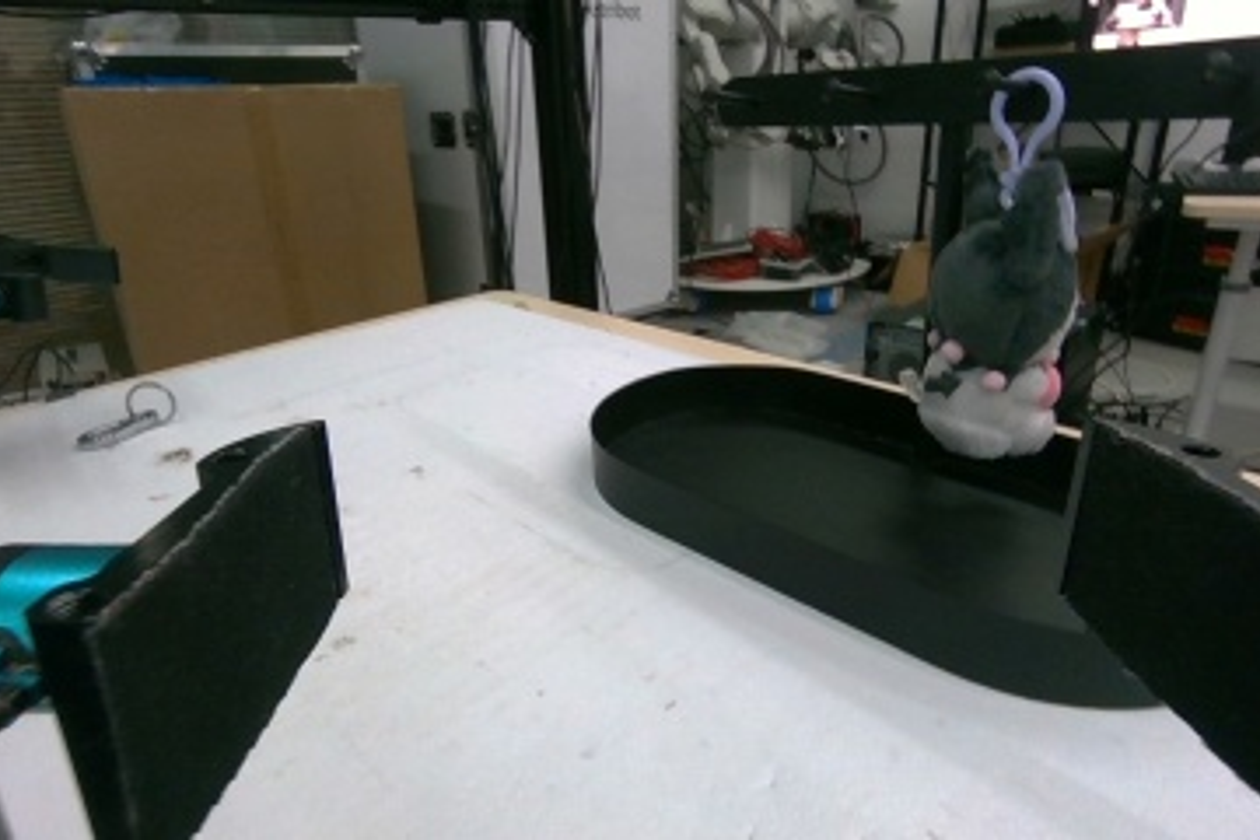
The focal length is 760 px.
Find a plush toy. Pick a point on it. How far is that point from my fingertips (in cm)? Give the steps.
Where the fingertips would meet: at (676, 462), depth: about 11.2 cm
Plush toy: at (1006, 288), depth: about 28.9 cm
Forward = object depth - fingertip depth = 28.9 - 11.2 = 17.7 cm
Right of the fingertips: about 14.0 cm
Down from the fingertips: about -5.6 cm
Straight-line distance = sqrt(forward^2 + right^2 + down^2) = sqrt(17.7^2 + 14.0^2 + (-5.6)^2) = 23.3 cm
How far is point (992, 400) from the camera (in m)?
0.32
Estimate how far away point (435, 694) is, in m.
0.26
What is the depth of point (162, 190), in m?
1.75
